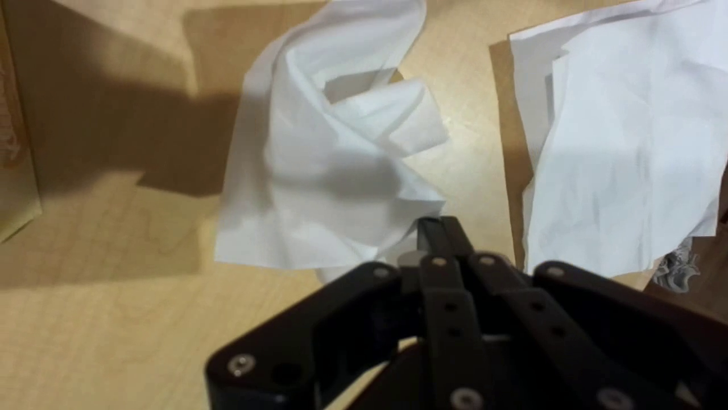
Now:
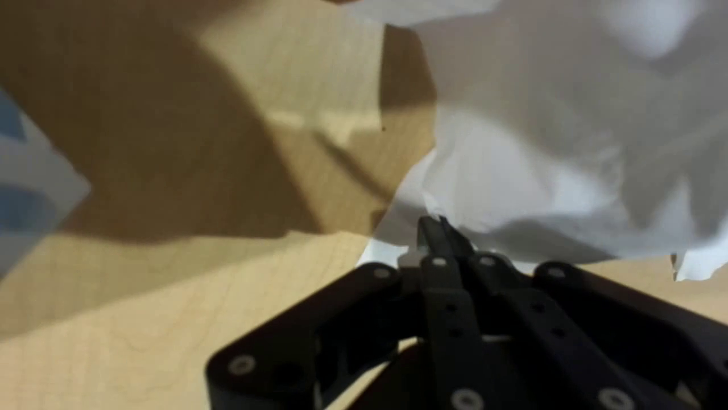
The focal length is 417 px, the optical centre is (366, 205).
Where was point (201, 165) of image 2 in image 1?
[213, 181]
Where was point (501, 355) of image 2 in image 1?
on the gripper
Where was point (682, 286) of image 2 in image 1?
hidden
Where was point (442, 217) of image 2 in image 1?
moved
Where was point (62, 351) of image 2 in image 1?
[72, 313]
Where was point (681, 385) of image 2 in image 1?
on the gripper
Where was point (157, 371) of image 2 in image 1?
[138, 343]
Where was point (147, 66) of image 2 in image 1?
[197, 118]
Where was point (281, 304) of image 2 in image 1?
[245, 294]
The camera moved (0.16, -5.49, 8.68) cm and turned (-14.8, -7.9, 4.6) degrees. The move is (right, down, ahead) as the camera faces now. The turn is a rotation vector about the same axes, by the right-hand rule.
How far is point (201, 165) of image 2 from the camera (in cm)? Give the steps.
In image 1: (213, 181)
Lens distortion: small
With the camera's turn undone = (213, 181) rotated by (14.8, 7.9, -4.6) degrees = (265, 83)
Disparity in y = 83 - 165 = -82 px
Pixels from centre = 83 - 205 = -122 px
Depth = (focal length * move down - pixels from centre * move ahead) / disparity = (417 * (-5.49) - (-122) * 8.68) / (-82) = (-2289.33 - (-1058.96)) / (-82) = -1230.37 / (-82) = 15.0 cm
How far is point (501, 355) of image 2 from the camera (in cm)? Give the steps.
In image 1: it moves with the camera, so can't triangulate
Estimated depth ~ 9.1 cm
